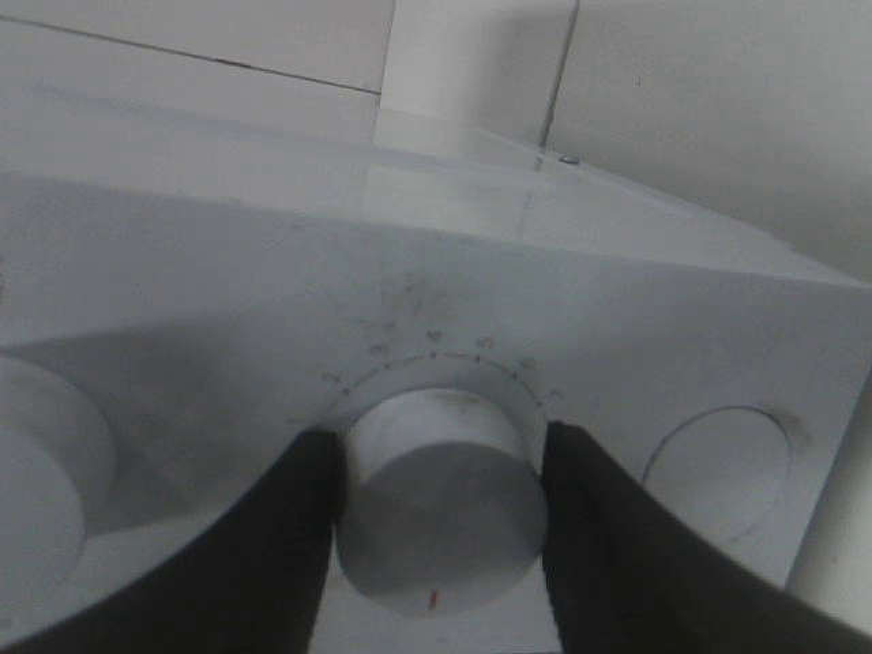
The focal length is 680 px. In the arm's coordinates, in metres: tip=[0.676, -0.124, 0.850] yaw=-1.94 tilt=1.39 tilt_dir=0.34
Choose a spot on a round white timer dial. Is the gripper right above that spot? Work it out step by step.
Round white timer dial: at (439, 496)
Going straight down, the gripper lands at: (436, 478)
Offset right in the picture: about 0.009 m
Offset up in the picture: about -0.005 m
Picture right, in the arm's axes = (cos(yaw), sin(yaw)) = (cos(-1.94), sin(-1.94)) = (-0.361, -0.933)
Picture up, in the arm's axes = (-sin(yaw), cos(yaw)) = (0.933, -0.361)
Move = offset right * picture right + offset up * picture up = 0.009 * (-0.361, -0.933) + (-0.005) * (0.933, -0.361) = (-0.008, -0.007) m
Goal = tip + move = (0.676, -0.124) + (-0.008, -0.007) = (0.668, -0.131) m
Distance to move = sqrt((-0.008)^2 + (-0.007)^2) = 0.011 m
Lined up (within 0.02 m)? 0.011 < 0.02, so yes
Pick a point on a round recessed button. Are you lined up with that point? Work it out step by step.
Round recessed button: at (722, 472)
Going straight down, the gripper lands at: (436, 478)
Offset right in the picture: about -0.003 m
Offset up in the picture: about 0.006 m
Picture right, in the arm's axes = (cos(yaw), sin(yaw)) = (cos(-1.94), sin(-1.94)) = (-0.361, -0.933)
Picture up, in the arm's axes = (-sin(yaw), cos(yaw)) = (0.933, -0.361)
Move = offset right * picture right + offset up * picture up = -0.003 * (-0.361, -0.933) + 0.006 * (0.933, -0.361) = (0.007, 0.001) m
Goal = tip + move = (0.676, -0.124) + (0.007, 0.001) = (0.683, -0.123) m
Distance to move = sqrt(0.007^2 + 0.001^2) = 0.007 m
Lined up (within 0.02 m)? 0.007 < 0.02, so yes
